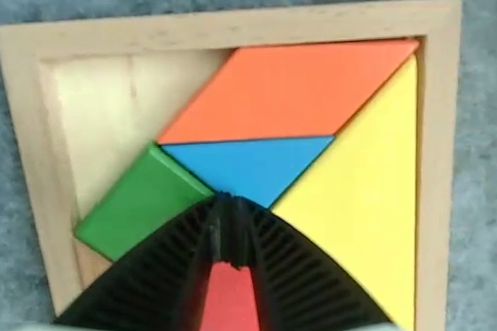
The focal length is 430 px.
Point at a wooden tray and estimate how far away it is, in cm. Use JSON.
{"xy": [231, 22], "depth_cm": 11.0}
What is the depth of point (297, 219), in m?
0.126
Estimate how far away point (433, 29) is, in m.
0.115
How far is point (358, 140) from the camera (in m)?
0.121
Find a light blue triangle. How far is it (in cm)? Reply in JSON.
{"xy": [249, 166], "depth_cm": 12.0}
